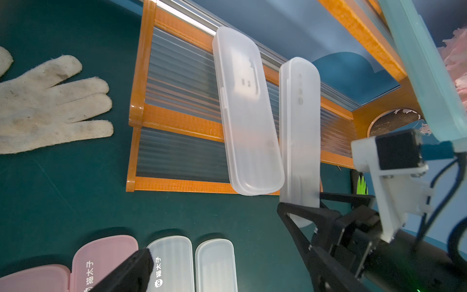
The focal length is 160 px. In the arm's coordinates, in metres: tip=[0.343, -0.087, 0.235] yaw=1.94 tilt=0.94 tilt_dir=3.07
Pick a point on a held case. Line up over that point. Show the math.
Held case: at (299, 141)
Going straight down, the gripper lands at: (164, 232)
Offset right in the image ≈ 0.131 m
Offset up in the image ≈ 0.111 m
Image right, in the arm's axes = (cos(yaw), sin(yaw)) = (cos(1.94), sin(1.94)) = (-0.361, 0.933)
Image up, in the arm's axes = (-sin(yaw), cos(yaw)) = (-0.933, -0.361)
Move = offset right · image right + offset up · image up = 0.131 · (-0.361, 0.933) + 0.111 · (-0.933, -0.361) = (-0.151, 0.082) m
Goal = tip + move = (0.343, -0.087) + (-0.151, 0.082) = (0.192, -0.005) m
Length of the move = √((-0.151)² + 0.082²) = 0.172 m
Lined up before moving (within 0.02 m)? 0.172 ≥ 0.02, so no
